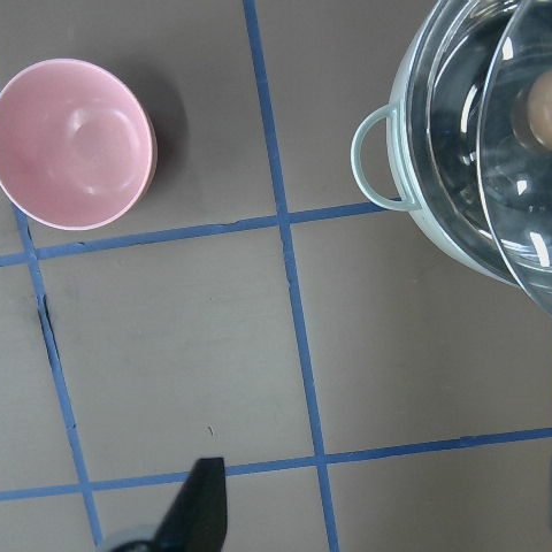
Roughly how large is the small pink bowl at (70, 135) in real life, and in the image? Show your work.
True size: about 13.3 cm
Edge pixels: (13, 201), (127, 87)
Size in the image = sqrt((127 - 13)^2 + (201 - 87)^2) = 161 px
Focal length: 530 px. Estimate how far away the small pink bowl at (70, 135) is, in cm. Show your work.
Distance from the camera = focal length * true size / size in the image = 530 * 13.3 / 161 = 43.8 cm
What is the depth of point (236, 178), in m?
0.48
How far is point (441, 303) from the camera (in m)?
0.49
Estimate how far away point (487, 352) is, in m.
0.50
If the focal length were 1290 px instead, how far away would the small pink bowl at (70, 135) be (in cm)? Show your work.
Distance from the camera = focal length * true size / size in the image = 1290 * 13.3 / 161 = 106.6 cm
